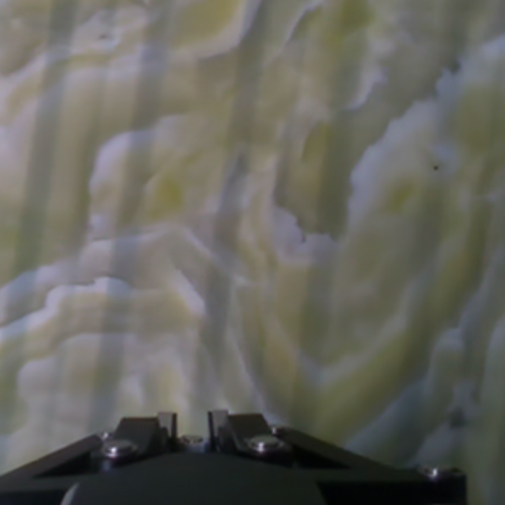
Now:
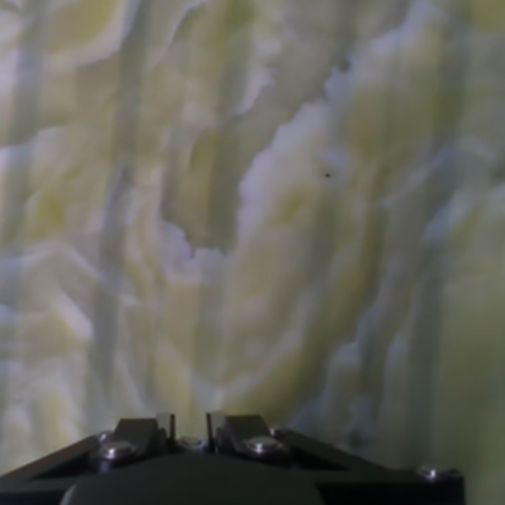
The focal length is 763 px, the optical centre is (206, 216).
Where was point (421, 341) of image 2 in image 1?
out of view
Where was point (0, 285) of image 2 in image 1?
[118, 261]
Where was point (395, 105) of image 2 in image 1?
[500, 106]
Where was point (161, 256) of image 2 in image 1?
[274, 239]
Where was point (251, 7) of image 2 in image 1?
[366, 10]
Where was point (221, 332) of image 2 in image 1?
[329, 313]
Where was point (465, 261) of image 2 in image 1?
out of view
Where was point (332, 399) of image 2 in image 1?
[435, 380]
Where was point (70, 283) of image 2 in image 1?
[185, 262]
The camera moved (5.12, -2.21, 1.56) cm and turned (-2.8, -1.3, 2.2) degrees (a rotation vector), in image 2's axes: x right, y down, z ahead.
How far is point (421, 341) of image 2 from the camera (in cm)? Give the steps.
Same point in image 1: out of view, so can't triangulate
Estimated depth ≈ 28.3 cm
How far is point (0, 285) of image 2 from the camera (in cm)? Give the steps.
Same point in image 1: (118, 261)
Lens distortion: small
With the camera's turn undone = (118, 261) rotated by (2.8, 1.3, -2.2) degrees = (137, 227)
Shift in x = 137 − 0 = 137 px
Pixels from centre = 137 − 206 = -69 px
Depth = (focal length × move right − pixels from centre × move ahead) ÷ shift = (763 × 5.12 − (-69) × 1.56) ÷ 137 = (3906.56 − (-107.64)) ÷ 137 = 4014.2 ÷ 137 = 29.3 cm
